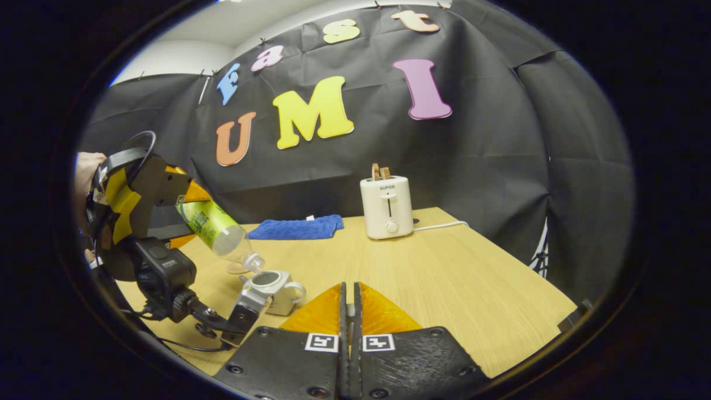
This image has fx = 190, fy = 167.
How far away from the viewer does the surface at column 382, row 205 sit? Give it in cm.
47.1

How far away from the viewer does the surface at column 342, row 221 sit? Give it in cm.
71.0

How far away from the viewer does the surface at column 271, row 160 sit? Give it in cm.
80.9

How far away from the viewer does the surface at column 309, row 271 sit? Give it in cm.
35.2

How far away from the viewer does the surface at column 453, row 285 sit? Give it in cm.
23.8

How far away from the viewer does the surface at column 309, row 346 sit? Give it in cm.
5.6

